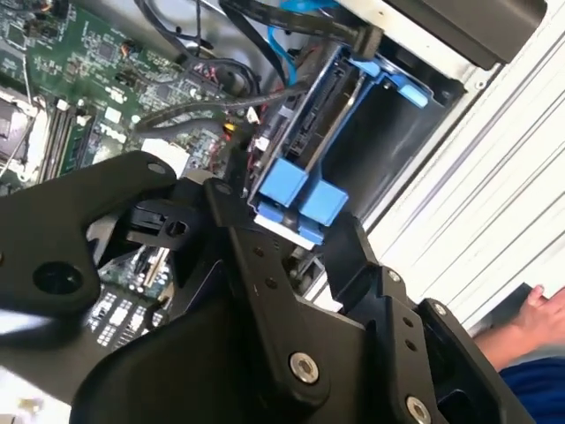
Prompt: Give me the range from the camera to point 556,180. Use cm.
Response: Approximately 36.5 centimetres

Prompt: ok so point 290,355 and point 265,188, which one is further away from the camera in this shot
Response: Point 265,188

Prompt: For point 332,95 and point 18,323, how much farther from the camera is the first, in cm?
Response: Approximately 13.9 centimetres

Prompt: Work out which of point 452,364 and point 287,358 is closer to the camera.
Response: Point 287,358

Prompt: Judging from the image, how far is point 290,355 from point 556,180, in cm?
Response: Approximately 41.8 centimetres

